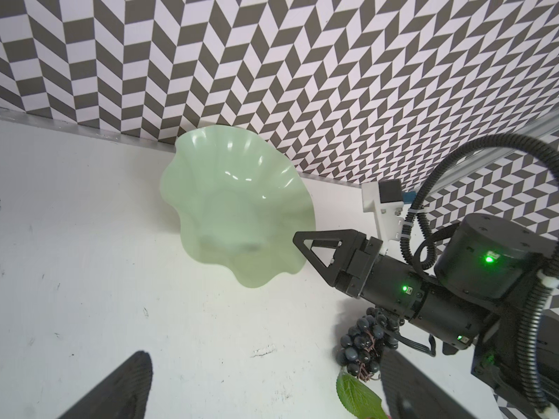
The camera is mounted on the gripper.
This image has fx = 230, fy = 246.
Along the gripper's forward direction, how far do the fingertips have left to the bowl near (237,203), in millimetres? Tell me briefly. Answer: Roughly 285 mm ahead of the tips.
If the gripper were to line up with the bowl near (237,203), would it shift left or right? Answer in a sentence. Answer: It's left for the bowl near (237,203).
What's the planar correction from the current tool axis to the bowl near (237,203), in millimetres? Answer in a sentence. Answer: It's 21 mm left and 59 mm down in the gripper's frame.
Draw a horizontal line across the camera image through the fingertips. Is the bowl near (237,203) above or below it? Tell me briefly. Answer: In the camera image, the bowl near (237,203) is above the fingertips.
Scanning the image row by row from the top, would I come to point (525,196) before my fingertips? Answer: Yes.
